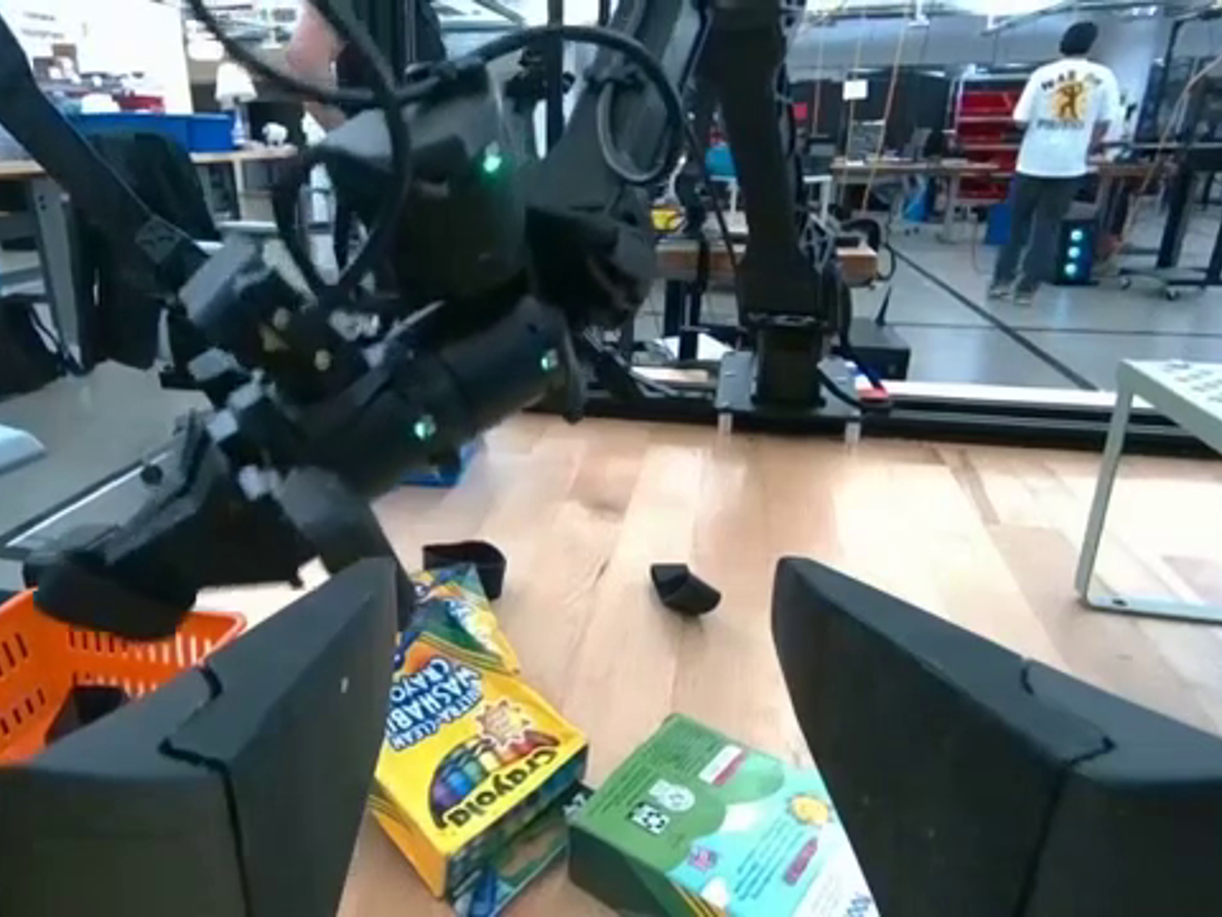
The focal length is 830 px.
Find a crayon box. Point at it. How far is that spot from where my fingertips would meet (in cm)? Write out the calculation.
Where the fingertips would meet: at (598, 594), depth ~ 10.9 cm
Crayon box: at (484, 752), depth ~ 30.4 cm
Ahead = object depth - fingertip depth = 30.4 - 10.9 = 19.5 cm
Right of the fingertips ~ -2.3 cm
Down from the fingertips ~ 9.2 cm
Straight-line distance = sqrt(ahead**2 + right**2 + down**2) = sqrt(19.5**2 + (-2.3)**2 + 9.2**2) = 21.7 cm
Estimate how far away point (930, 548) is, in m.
0.523
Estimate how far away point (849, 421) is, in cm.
71.2
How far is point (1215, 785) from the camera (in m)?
0.048
